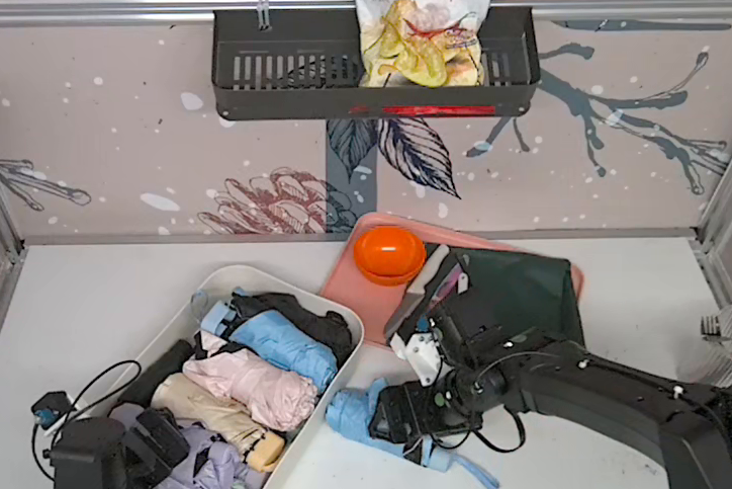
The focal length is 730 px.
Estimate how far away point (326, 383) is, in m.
0.953
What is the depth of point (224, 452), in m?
0.854
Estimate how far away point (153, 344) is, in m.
1.004
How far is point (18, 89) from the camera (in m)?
1.084
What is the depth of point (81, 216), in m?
1.247
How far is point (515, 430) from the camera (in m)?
0.806
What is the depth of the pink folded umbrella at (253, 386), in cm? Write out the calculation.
Edges: (194, 357), (312, 414)
Actual size ≈ 17.0 cm
Size in the image = sqrt((312 - 194)^2 + (414 - 357)^2) = 131 px
Distance = focal length * actual size / size in the image = 730 * 17.0 / 131 = 94.7 cm
